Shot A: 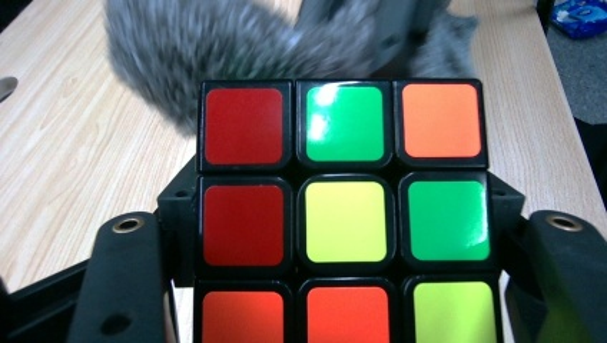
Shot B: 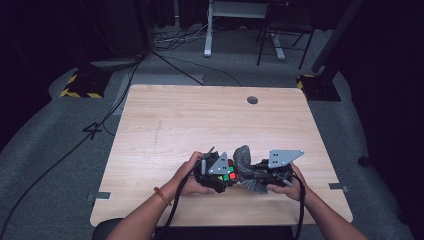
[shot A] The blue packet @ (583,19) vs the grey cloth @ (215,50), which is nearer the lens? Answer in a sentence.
It's the grey cloth.

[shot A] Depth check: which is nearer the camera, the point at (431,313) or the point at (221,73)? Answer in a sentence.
The point at (431,313) is the nearer one.

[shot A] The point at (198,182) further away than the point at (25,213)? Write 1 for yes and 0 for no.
0

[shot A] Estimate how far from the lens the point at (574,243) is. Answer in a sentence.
I'd estimate 0.06 m.

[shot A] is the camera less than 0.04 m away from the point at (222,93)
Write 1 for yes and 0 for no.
0

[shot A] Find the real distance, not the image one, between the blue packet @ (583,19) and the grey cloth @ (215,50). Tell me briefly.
Best guess: 1.54 m.

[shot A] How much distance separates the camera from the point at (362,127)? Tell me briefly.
Maybe 0.07 m.

